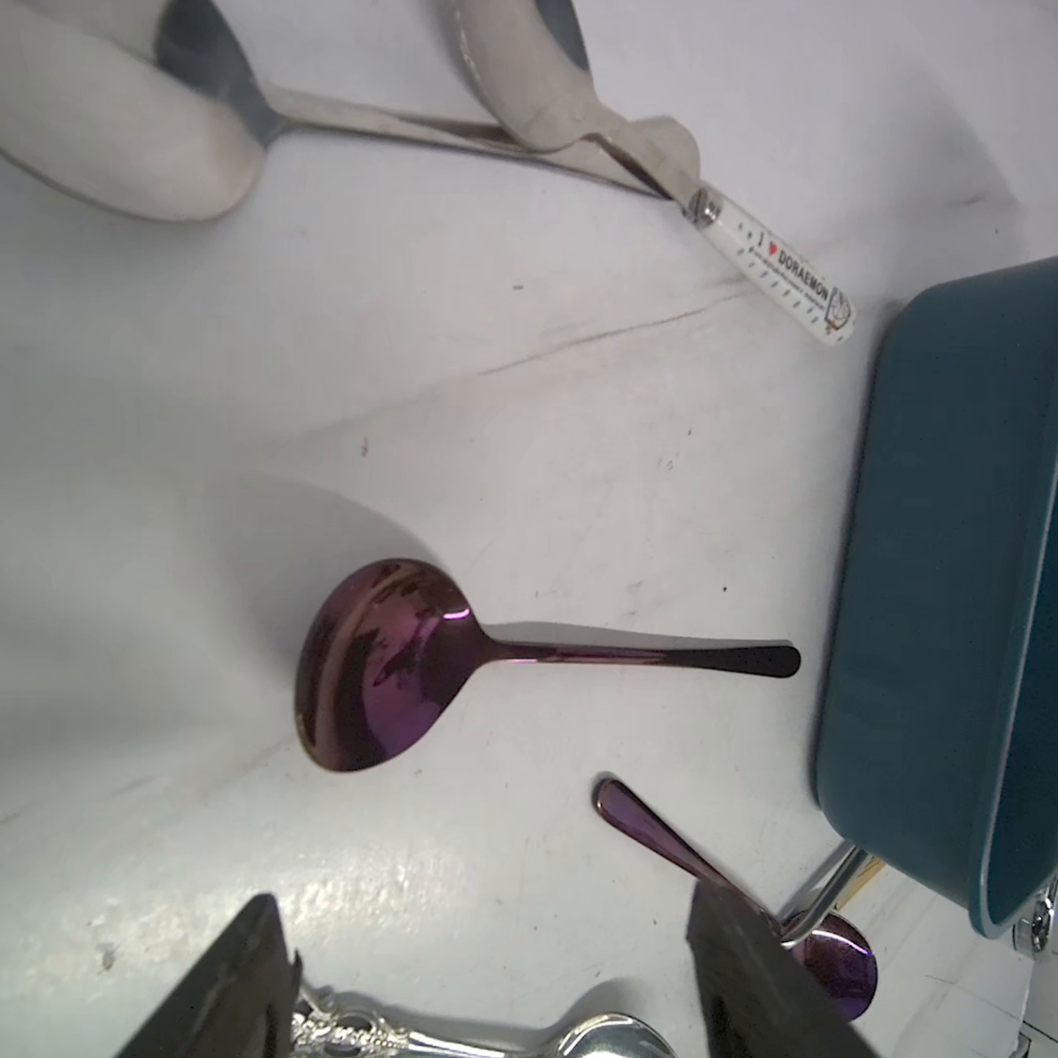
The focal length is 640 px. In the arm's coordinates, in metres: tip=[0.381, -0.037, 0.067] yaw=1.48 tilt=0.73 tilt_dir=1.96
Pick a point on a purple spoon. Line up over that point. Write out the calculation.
Purple spoon: pixel (482, 653)
Spot straight below the gripper: (325, 776)
Gap right in the image ≈ 0.042 m
Gap up in the image ≈ 0.018 m
Image right, in the arm's axes = (cos(yaw), sin(yaw)) = (cos(1.48), sin(1.48)) = (0.091, 0.996)
Image up, in the arm's axes = (-sin(yaw), cos(yaw)) = (-0.996, 0.091)
Move = gap right * image right + gap up * image up = 0.042 * (0.091, 0.996) + 0.018 * (-0.996, 0.091) = (-0.014, 0.043) m
Target = tip + move = (0.381, -0.037) + (-0.014, 0.043) = (0.367, 0.006) m
Length of the move = sqrt((-0.014)^2 + 0.043^2) = 0.045 m
Lined up before the move (within 0.02 m)? 0.045 >= 0.02, so no
